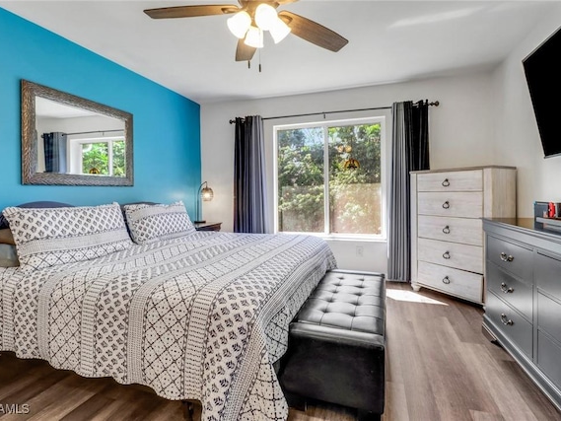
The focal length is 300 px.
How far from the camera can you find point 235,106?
4340 mm

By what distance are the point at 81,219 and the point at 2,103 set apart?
1005mm

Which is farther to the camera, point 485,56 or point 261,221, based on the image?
point 261,221

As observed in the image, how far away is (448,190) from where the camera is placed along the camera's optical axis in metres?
3.04

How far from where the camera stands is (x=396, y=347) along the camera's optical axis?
2.21 meters

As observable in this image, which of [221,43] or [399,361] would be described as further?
[221,43]

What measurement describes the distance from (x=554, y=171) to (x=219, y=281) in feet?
8.39

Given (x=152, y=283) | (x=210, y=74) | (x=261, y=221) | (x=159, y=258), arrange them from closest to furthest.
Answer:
(x=152, y=283), (x=159, y=258), (x=210, y=74), (x=261, y=221)

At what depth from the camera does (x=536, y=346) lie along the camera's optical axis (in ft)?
5.46

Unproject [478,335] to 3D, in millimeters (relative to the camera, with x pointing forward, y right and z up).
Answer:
(2366, 1525, -965)

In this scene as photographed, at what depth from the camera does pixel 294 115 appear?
410 centimetres

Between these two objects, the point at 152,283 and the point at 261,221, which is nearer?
the point at 152,283

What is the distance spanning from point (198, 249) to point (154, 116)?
2.09 meters

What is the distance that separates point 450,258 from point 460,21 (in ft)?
6.89

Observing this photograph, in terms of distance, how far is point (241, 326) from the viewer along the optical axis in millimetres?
1229

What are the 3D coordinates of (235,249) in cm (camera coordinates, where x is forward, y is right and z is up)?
(229, -34, -30)

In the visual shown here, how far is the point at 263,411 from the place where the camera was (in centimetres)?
121

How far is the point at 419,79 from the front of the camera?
357 centimetres

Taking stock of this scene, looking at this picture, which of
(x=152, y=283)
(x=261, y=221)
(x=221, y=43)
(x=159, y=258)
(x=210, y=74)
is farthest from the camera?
(x=261, y=221)

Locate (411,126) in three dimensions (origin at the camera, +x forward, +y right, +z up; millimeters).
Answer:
(3570, 1525, 976)

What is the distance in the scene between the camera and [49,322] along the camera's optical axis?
1.56 m

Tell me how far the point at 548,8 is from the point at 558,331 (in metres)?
2.29

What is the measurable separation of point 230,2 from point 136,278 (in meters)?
1.89
